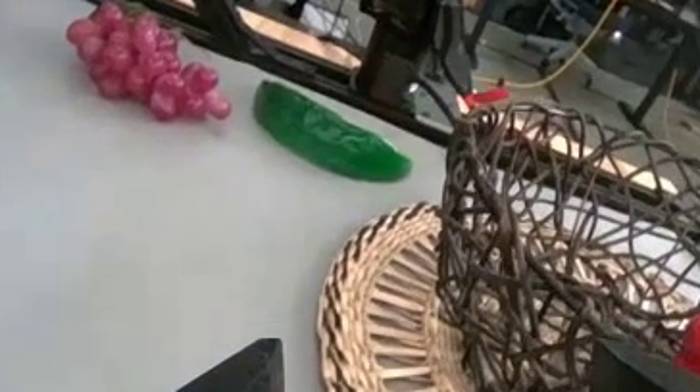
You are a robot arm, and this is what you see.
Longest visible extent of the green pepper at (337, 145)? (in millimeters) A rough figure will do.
128mm.
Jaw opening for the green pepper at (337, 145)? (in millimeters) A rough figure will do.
39mm.
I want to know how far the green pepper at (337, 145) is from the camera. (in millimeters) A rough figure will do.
460mm.
